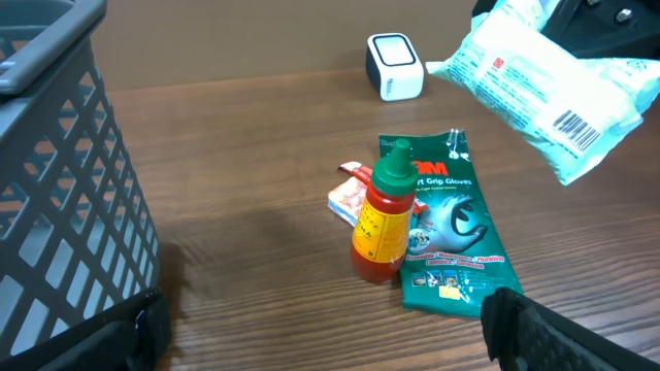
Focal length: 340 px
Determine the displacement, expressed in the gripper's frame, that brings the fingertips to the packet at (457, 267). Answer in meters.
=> 0.144 meters to the right, 0.178 meters down, 0.231 meters forward
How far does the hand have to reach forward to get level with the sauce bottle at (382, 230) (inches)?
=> around 7.8 inches
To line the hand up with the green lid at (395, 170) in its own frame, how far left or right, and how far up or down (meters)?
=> 0.055 meters to the right, 0.042 meters down
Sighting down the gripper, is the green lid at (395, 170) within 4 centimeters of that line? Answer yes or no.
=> no
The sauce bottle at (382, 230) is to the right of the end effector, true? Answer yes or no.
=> yes
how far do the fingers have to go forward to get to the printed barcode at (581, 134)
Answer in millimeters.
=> around 112 millimeters
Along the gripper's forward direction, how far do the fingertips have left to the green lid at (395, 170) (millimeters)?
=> around 194 millimeters
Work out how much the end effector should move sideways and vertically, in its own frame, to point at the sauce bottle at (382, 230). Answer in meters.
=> 0.048 meters to the right, 0.106 meters down
